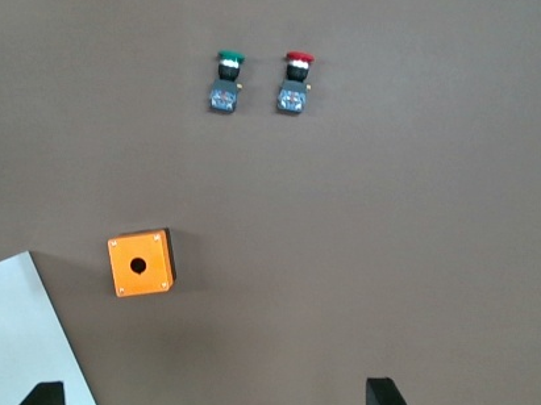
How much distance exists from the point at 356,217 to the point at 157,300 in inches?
12.30

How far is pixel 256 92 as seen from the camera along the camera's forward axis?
2.341ft

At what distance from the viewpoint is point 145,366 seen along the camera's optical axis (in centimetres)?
75.1

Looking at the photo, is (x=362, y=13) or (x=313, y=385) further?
(x=313, y=385)

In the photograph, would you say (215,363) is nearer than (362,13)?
No

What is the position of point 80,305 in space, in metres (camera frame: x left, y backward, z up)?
(0.281, -0.741, -0.153)

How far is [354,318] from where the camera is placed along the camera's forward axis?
743 millimetres

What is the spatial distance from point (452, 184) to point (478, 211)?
53 mm

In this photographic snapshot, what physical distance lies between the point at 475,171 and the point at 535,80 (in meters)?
0.146

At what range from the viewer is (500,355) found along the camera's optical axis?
0.748 metres

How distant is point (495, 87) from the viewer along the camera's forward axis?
0.711 metres

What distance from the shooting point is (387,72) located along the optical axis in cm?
71.0

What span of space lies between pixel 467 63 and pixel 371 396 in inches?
26.14

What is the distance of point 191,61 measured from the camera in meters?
0.710

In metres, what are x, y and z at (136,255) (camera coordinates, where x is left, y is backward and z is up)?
(0.179, -0.671, -0.071)

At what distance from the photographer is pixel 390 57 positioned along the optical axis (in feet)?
2.324

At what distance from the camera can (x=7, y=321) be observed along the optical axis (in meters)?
0.603

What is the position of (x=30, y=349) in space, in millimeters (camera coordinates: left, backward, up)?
(304, -631, -186)

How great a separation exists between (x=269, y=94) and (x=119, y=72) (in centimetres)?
21.4

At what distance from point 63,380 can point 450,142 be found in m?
0.628
